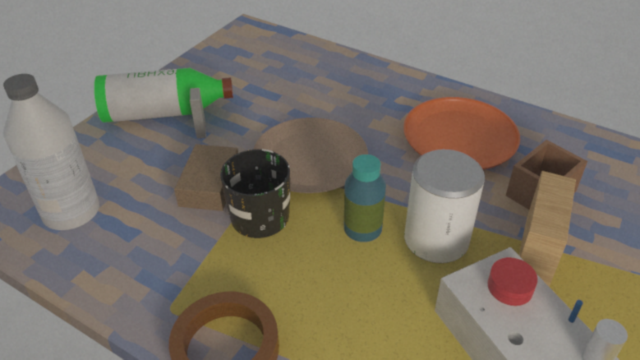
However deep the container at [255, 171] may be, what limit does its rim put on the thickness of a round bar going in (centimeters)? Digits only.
7
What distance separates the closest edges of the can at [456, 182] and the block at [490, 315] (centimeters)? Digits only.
4
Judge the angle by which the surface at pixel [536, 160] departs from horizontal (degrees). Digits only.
90
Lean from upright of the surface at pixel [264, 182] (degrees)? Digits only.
4
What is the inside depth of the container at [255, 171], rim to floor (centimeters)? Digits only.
6
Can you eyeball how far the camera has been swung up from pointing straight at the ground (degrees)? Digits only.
47
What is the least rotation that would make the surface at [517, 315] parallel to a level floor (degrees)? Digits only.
0
